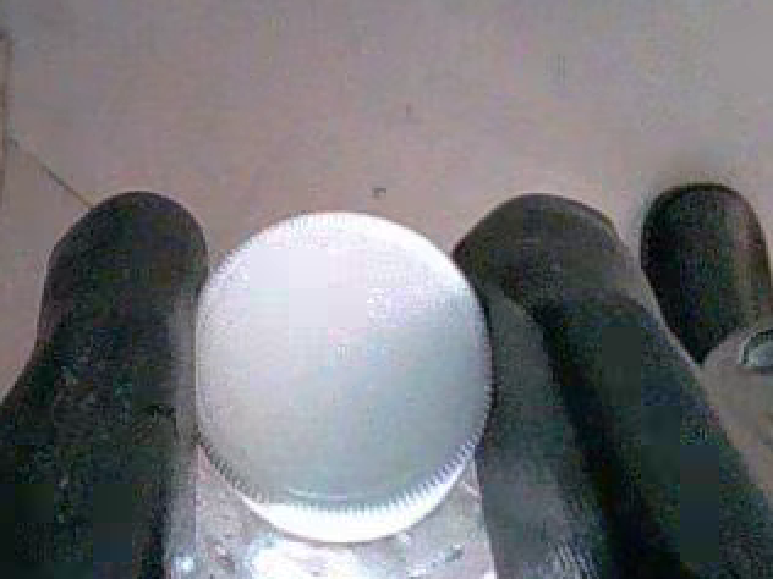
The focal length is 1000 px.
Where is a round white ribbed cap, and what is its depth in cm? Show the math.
Location: (338, 326)
Edge pixels: (343, 213), (343, 541)
Span in the image = 541 - 213 = 328 px
Real span ~ 3.0 cm
Depth = focal length * real span / span in the image = 1000 * 3.0 / 328 = 9.1 cm
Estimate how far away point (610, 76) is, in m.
0.61
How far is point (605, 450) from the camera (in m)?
0.07
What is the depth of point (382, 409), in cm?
8.5
